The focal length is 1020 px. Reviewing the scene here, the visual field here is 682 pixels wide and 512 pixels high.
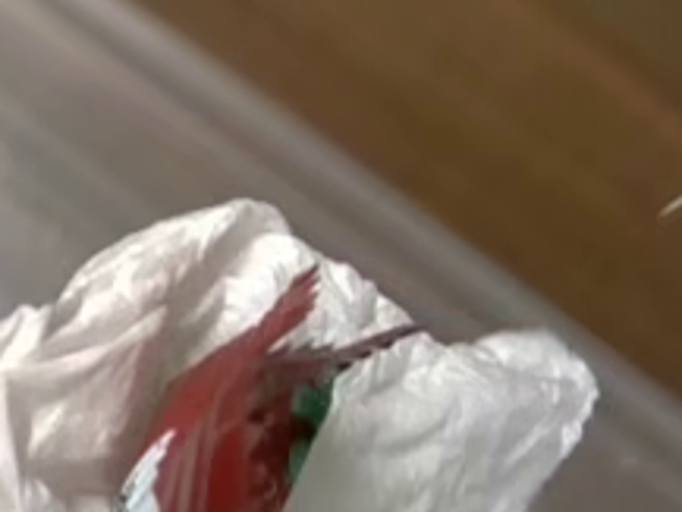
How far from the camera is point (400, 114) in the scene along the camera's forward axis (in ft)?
1.065

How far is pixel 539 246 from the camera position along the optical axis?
0.327 m

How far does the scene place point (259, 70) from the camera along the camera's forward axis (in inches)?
12.38

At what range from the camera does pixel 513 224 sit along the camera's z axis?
12.84 inches

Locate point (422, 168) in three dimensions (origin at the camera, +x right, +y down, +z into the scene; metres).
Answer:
(0.023, -0.026, 0.322)

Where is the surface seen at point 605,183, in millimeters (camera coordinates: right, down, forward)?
(79, -22, 340)

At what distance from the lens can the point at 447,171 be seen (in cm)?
32.4

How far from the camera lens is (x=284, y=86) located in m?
0.316

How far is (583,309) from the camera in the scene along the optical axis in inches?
12.83

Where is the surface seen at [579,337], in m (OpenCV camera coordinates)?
(0.068, 0.024, 0.323)

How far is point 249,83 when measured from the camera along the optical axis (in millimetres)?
313

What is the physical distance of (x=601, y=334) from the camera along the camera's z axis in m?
0.325
